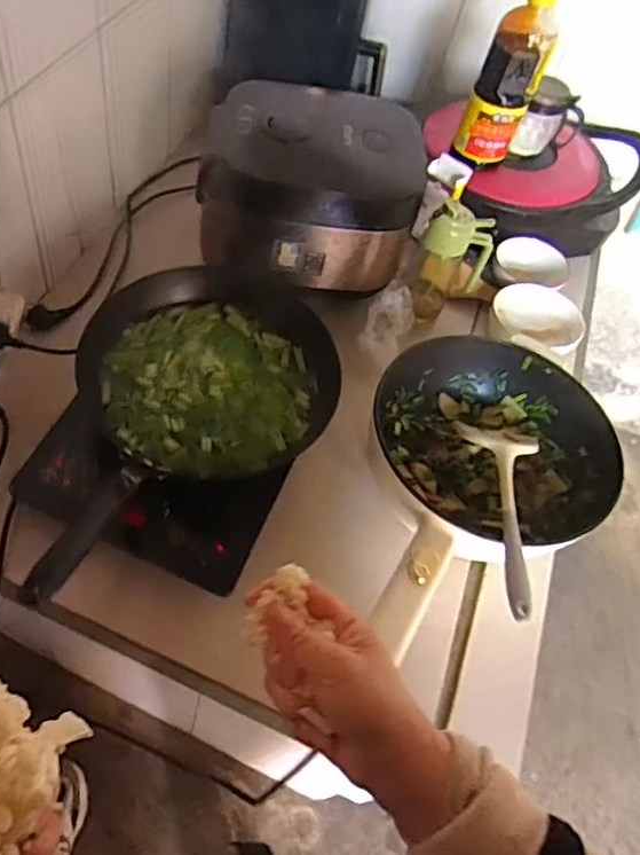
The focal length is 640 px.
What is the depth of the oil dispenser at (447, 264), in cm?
93.9
